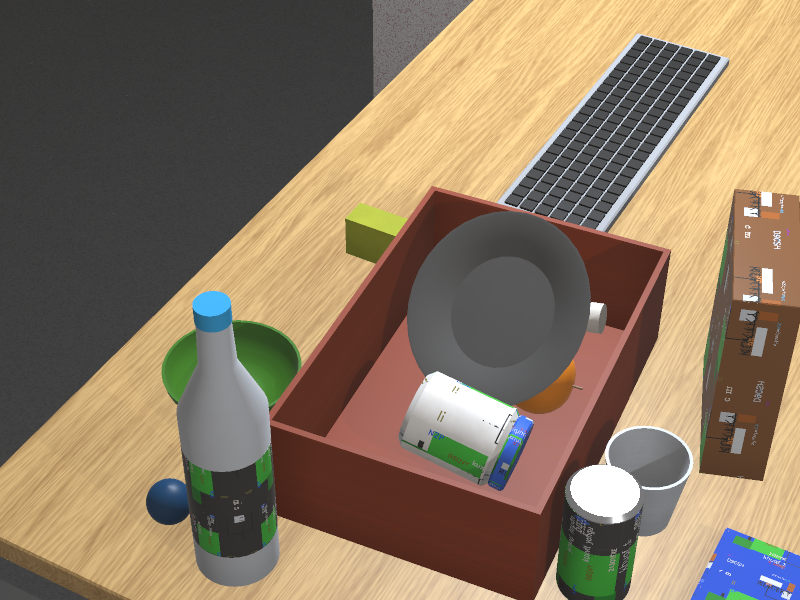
The straight-line distance between the bottle at [227, 455] and the jar at [465, 431] is 0.25 metres.
The width of the bottle at [227, 455] is 0.07 metres.
Judging from the image, the jar is about 0.11 metres long.
By my estimate, the cup is 1.42 metres from the camera.
Measured across, the jar comes to 0.08 metres.
Comparing the jar and the keyboard, the smaller distance from the camera belongs to the jar.
